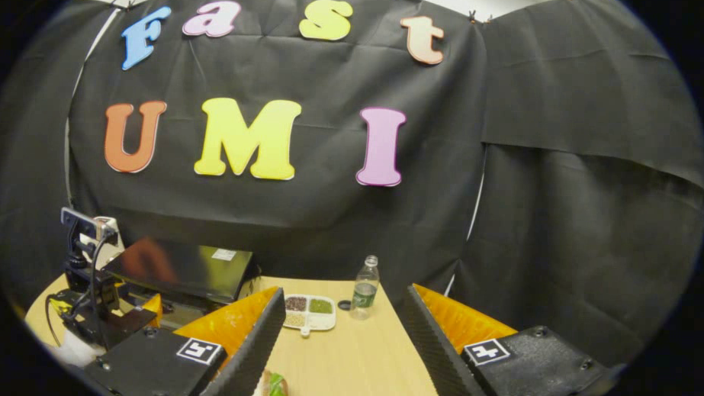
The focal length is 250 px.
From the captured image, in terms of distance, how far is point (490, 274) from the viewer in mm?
714

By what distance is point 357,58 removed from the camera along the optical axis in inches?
26.92

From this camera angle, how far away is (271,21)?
0.590m

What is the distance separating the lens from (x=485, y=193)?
0.810m

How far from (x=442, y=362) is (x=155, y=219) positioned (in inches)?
34.39

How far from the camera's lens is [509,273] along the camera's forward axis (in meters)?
0.635

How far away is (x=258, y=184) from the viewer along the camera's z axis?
27.67 inches

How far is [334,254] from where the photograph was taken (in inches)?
31.09

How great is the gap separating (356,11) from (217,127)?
68.1 centimetres

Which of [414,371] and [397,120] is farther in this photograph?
[397,120]

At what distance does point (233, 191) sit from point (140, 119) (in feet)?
1.535

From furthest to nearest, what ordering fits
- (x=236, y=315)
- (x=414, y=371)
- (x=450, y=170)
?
1. (x=450, y=170)
2. (x=414, y=371)
3. (x=236, y=315)

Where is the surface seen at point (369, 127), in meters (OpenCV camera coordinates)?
(0.056, -0.246, 0.729)

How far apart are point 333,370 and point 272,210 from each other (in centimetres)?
54.0

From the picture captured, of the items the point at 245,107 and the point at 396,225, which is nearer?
the point at 245,107

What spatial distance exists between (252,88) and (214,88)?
0.433 feet

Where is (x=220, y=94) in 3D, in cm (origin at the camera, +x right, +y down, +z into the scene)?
(-41.1, -37.1, 62.0)

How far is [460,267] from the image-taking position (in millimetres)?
873

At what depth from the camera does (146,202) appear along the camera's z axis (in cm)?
59.8

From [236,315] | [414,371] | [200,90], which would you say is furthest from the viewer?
[200,90]

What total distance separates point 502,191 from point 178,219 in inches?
43.07

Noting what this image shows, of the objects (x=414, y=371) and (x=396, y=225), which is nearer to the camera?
(x=414, y=371)

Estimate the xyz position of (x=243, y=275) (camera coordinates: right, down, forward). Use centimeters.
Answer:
(-22.0, 18.3, 44.3)
